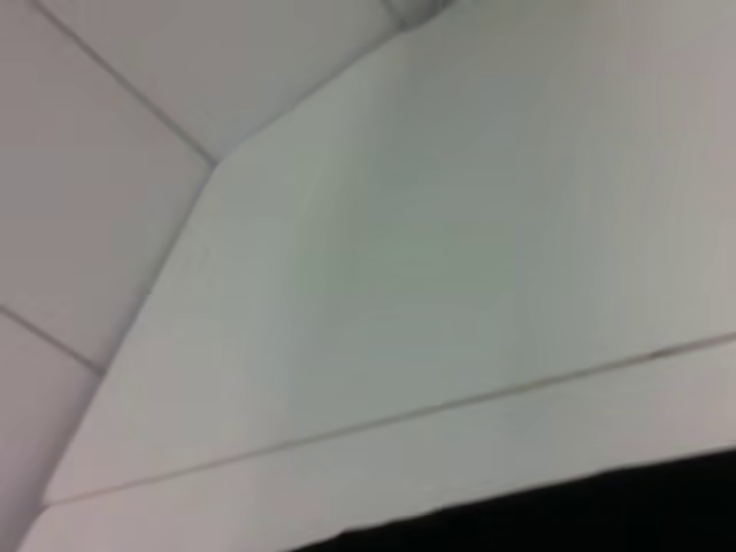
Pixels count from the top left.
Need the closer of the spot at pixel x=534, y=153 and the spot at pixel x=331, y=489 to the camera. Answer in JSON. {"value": "spot at pixel x=331, y=489"}
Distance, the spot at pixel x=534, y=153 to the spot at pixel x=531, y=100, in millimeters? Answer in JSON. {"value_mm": 74}
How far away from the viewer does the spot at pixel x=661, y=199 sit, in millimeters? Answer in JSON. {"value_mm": 417}
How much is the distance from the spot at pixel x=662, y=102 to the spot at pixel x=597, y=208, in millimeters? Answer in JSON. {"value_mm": 91}
